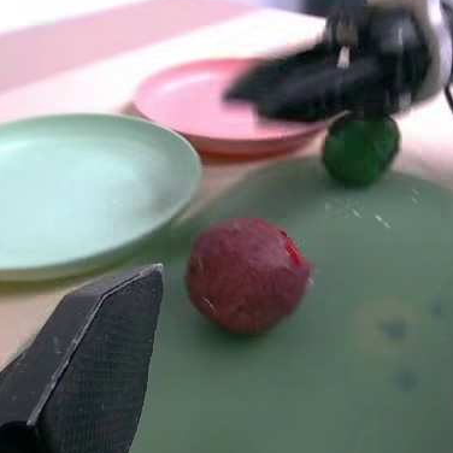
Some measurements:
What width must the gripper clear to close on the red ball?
It's about 5.7 centimetres across.
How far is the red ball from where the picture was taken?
The depth is 21.5 centimetres.
